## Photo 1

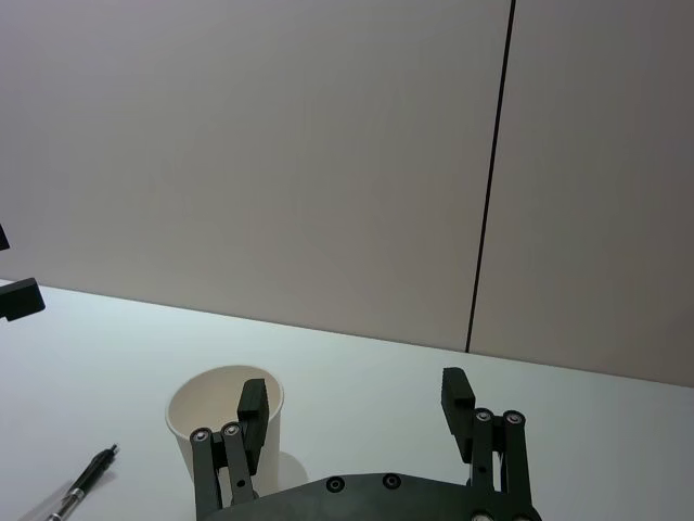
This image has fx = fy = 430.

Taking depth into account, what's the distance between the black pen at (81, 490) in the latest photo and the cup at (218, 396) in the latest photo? 6.2 inches
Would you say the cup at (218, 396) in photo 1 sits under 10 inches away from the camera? no
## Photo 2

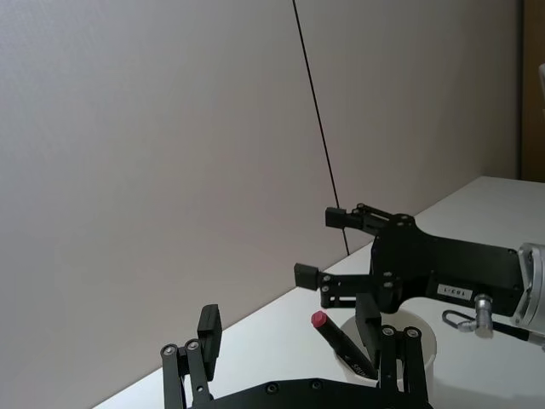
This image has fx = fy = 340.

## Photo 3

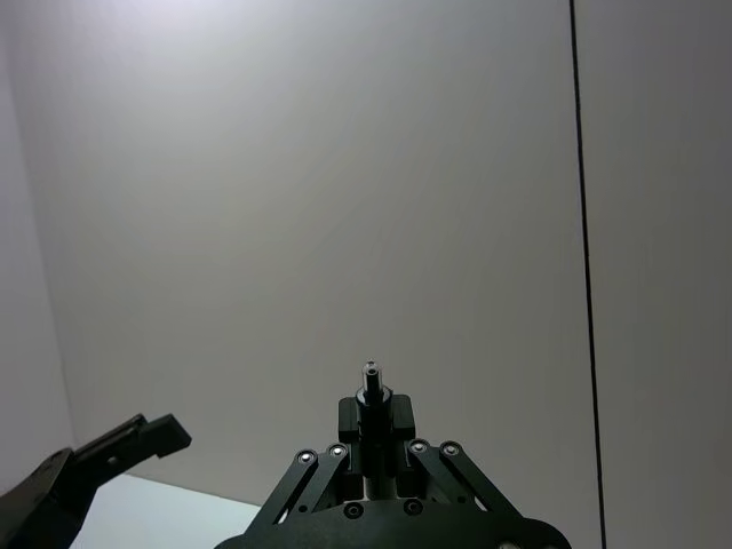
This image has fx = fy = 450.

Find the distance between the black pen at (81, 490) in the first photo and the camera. 15.0 inches
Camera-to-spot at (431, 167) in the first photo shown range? 19.3 inches
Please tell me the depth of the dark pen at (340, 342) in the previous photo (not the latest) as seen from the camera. 11.0 inches
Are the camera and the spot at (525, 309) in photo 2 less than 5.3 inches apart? no
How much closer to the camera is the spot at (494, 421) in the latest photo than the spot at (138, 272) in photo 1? 6.6 inches
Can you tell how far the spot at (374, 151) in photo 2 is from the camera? 24.3 inches
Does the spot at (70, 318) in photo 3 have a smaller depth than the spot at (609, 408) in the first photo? no
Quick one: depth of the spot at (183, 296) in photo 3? 28.6 inches
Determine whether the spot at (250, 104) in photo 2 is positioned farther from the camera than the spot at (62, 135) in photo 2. yes
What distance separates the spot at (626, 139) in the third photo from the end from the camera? 16.5 inches
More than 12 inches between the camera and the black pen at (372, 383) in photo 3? no
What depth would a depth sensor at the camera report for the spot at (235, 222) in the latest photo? 25.7 inches
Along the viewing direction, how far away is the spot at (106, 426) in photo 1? 18.2 inches
